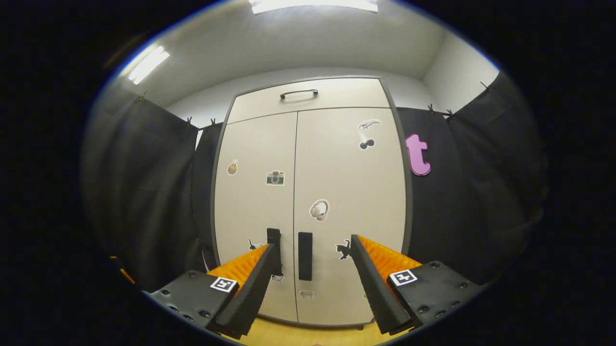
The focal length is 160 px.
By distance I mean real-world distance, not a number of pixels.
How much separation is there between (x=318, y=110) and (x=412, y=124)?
750 mm

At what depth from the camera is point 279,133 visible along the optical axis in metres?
0.380

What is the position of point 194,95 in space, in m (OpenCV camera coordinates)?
(-1.902, -1.532, 1.677)

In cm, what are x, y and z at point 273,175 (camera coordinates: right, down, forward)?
(-8.5, -0.4, 36.1)

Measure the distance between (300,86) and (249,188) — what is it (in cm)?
37.6

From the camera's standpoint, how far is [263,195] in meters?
0.358

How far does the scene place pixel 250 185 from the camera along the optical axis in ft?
1.219

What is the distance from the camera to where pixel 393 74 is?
148.8 centimetres

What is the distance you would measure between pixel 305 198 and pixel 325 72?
6.366 ft

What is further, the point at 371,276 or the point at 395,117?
the point at 395,117

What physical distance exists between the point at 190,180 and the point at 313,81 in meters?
1.127

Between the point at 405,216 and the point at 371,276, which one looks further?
the point at 405,216

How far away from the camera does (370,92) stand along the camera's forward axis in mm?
354

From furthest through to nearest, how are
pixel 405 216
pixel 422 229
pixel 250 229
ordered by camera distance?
1. pixel 422 229
2. pixel 250 229
3. pixel 405 216

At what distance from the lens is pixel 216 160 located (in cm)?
41.3

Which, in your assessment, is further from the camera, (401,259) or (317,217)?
(317,217)

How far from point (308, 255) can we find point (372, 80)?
0.582 m

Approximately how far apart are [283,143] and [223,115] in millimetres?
1568

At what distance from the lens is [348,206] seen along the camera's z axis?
0.309 metres

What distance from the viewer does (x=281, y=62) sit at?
4.531 feet

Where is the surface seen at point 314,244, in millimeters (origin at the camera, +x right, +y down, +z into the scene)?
(12, 169, 308)

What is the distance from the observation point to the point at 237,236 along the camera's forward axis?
1.160 feet

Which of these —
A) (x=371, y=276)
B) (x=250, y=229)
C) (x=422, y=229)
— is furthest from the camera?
(x=422, y=229)
